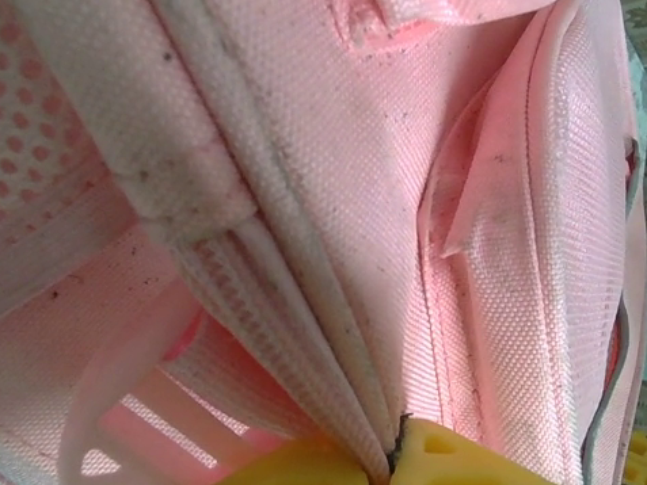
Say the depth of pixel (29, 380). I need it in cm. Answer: Maybe 7.6 cm.
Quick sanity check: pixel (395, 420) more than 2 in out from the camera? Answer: Yes.
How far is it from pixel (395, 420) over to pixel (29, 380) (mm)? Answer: Best guess: 51 mm.
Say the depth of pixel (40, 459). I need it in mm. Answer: The camera is 79 mm from pixel (40, 459).
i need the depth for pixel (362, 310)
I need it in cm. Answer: It's 7.0 cm away.
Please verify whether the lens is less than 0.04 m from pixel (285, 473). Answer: No.
